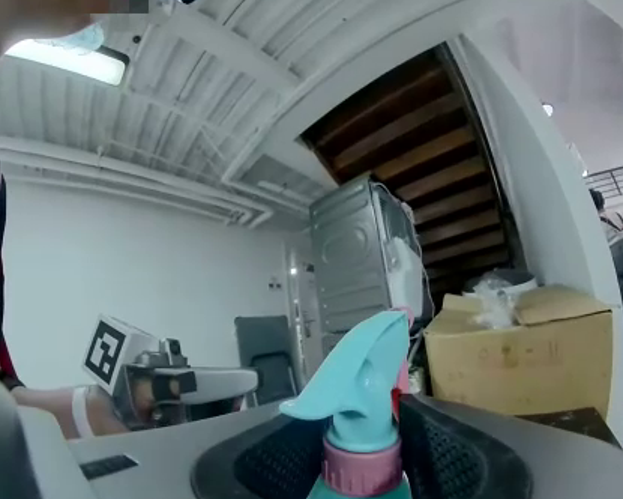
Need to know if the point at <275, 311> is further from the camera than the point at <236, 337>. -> yes
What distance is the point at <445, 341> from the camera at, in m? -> 0.54 m
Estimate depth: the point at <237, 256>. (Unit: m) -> 2.67 m
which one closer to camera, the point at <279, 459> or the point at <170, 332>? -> the point at <279, 459>
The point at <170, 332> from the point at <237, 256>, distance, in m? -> 1.08 m
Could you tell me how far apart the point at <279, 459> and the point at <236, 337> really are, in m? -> 2.39 m
